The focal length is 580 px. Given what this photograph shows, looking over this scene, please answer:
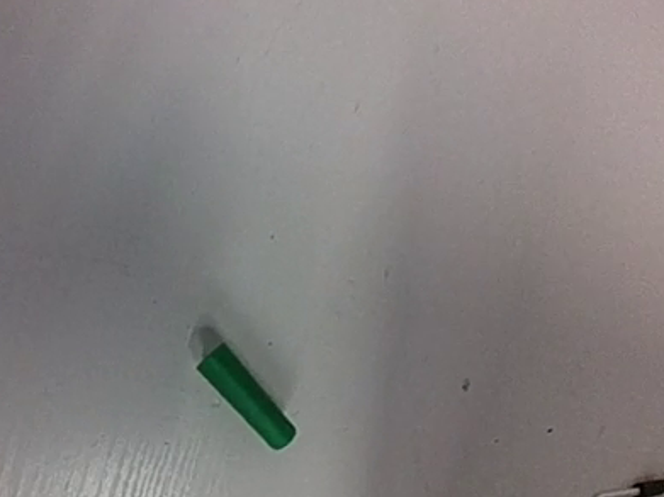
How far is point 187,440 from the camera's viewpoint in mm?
185

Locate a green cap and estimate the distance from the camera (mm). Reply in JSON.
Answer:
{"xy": [245, 399], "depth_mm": 185}

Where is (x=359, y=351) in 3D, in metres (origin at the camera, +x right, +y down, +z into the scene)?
(0.011, 0.039, 0.217)

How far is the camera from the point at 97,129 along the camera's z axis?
0.18m

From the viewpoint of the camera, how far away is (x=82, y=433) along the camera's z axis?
169 mm

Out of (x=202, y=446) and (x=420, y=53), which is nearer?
(x=202, y=446)

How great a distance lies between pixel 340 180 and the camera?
0.22 metres

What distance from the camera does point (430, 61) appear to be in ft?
0.81

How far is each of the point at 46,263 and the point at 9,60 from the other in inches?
2.86

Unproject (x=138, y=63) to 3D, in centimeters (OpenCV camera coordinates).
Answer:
(-6.6, -6.6, 18.8)

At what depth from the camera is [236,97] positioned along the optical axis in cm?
20.4

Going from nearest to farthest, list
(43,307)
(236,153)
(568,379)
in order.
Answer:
1. (43,307)
2. (236,153)
3. (568,379)

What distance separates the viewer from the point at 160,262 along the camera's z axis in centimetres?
18.6

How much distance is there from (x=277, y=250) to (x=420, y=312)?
6.6 centimetres

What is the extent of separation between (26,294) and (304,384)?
0.10 m

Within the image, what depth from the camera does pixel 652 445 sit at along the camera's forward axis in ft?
1.02

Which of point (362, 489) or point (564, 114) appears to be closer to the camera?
point (362, 489)

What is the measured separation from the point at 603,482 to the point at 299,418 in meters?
0.20
